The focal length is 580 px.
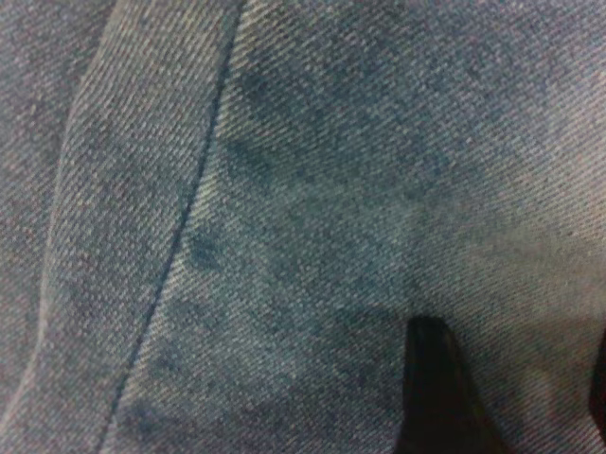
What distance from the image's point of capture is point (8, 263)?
0.110m

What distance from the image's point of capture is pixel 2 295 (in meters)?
0.111

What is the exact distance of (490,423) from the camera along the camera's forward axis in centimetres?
8.5

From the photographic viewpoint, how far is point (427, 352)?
0.353ft

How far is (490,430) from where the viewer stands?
0.085 m

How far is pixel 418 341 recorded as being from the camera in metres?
0.113

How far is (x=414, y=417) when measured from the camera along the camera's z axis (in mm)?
88

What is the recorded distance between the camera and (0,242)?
4.28 inches

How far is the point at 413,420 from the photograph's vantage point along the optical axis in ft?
0.285
